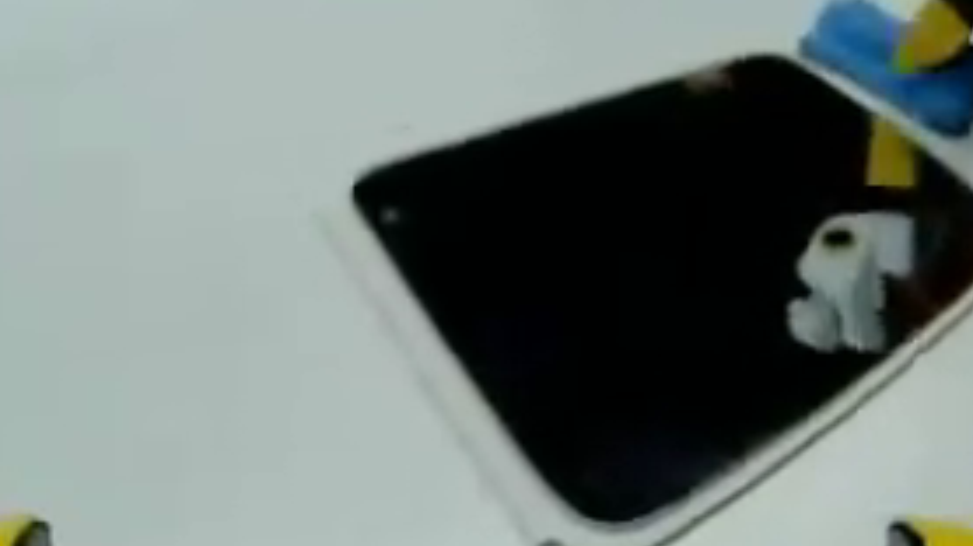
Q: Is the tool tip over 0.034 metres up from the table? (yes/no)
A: Yes
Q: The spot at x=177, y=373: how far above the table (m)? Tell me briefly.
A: Its height is 0.000 metres.
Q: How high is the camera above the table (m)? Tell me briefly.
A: The camera is at 0.177 metres.
